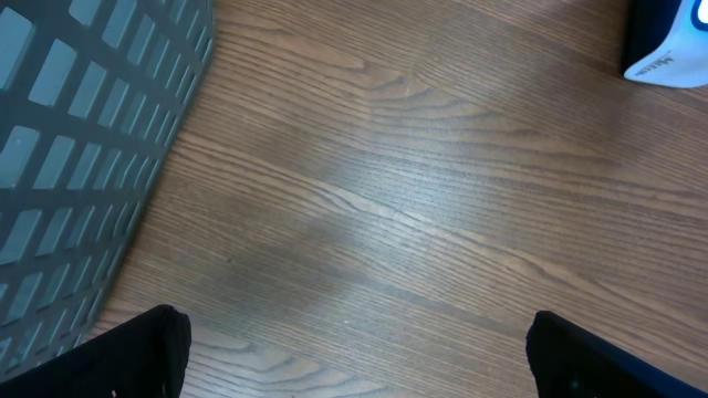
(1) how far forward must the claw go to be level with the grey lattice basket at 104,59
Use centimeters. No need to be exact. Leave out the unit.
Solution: 11
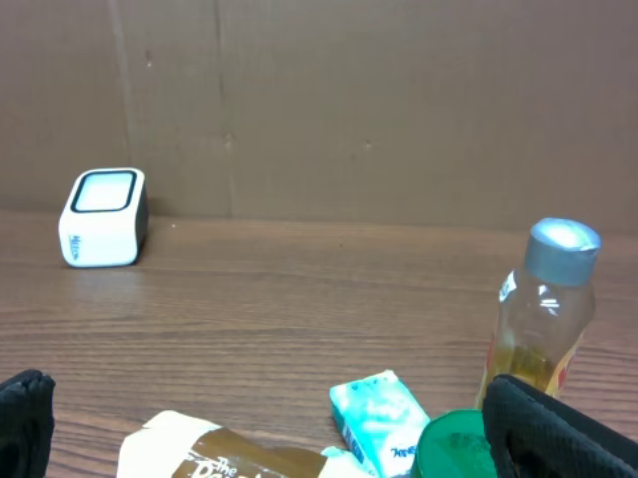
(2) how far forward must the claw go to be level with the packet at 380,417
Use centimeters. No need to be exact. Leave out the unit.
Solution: 13
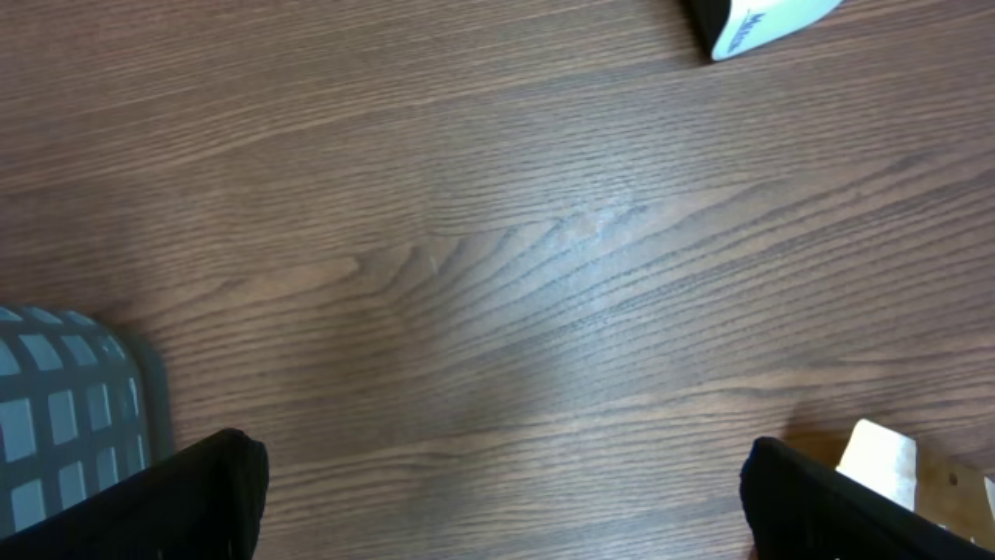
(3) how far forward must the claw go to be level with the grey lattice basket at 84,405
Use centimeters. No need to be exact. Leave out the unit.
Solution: 11
